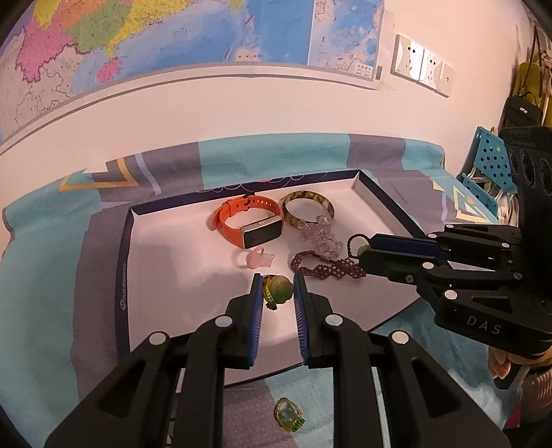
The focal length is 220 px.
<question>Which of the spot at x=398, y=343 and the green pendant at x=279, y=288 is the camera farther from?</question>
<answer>the green pendant at x=279, y=288</answer>
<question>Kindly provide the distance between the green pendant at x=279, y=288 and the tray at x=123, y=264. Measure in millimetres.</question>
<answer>about 140 mm</answer>
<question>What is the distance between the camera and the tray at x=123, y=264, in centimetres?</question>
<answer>about 15.4 cm</answer>
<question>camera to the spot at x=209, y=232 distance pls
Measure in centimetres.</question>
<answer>about 21.9 cm</answer>
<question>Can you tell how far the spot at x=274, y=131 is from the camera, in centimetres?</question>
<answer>about 31.6 cm</answer>
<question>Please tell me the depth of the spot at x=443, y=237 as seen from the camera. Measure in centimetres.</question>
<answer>about 12.2 cm</answer>
